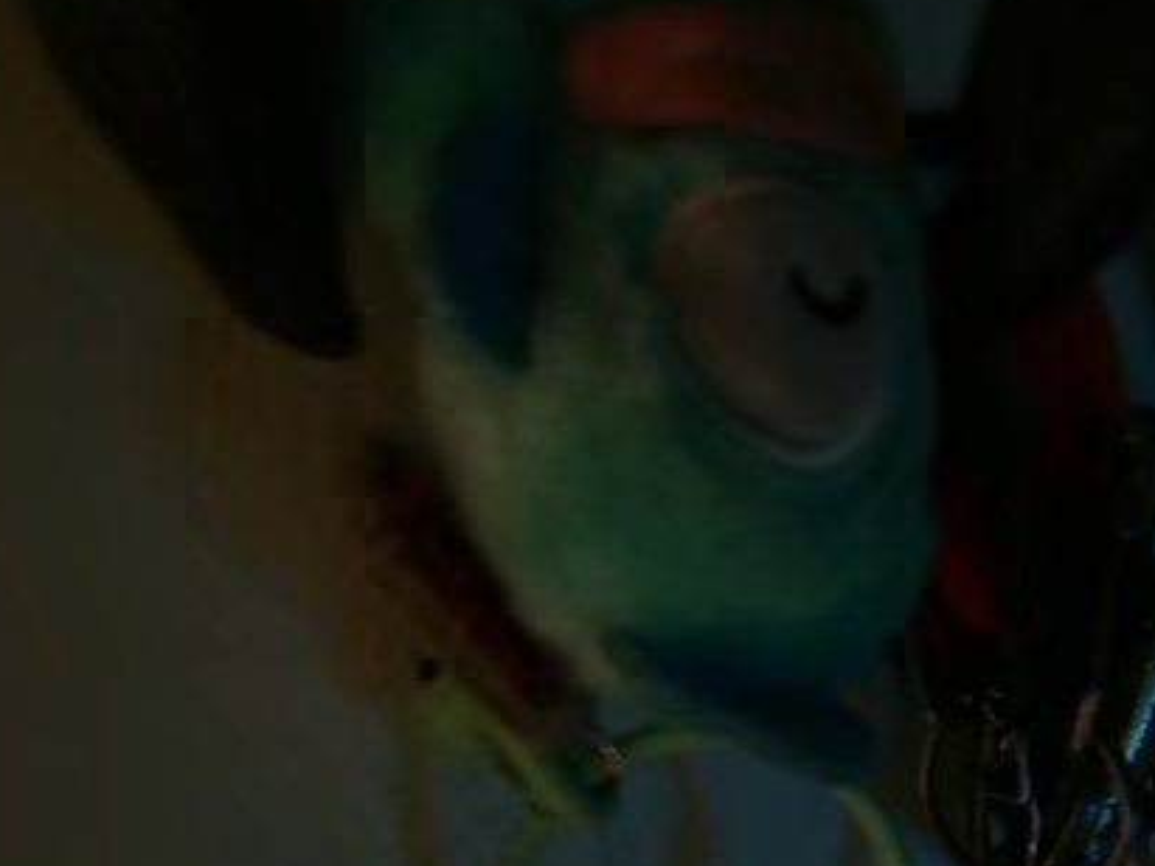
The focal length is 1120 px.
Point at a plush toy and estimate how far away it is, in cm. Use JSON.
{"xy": [636, 178], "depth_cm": 7.3}
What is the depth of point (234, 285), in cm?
8.7
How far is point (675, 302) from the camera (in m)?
0.072
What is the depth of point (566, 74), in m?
0.077
